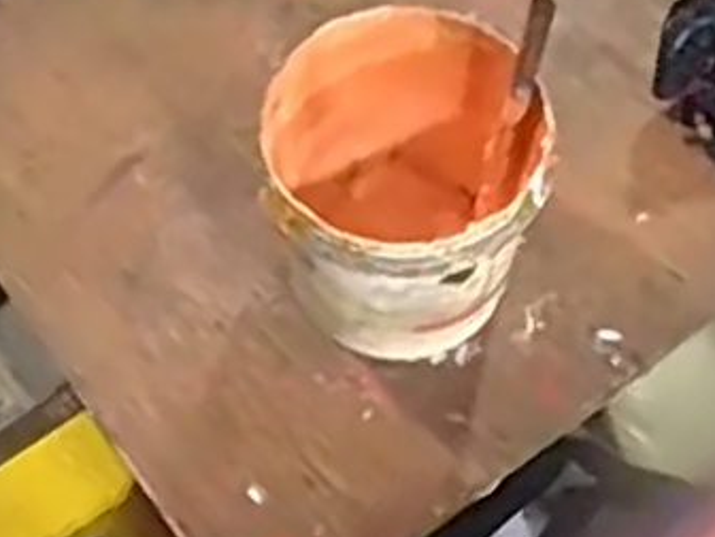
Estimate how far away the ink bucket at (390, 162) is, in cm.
62.9
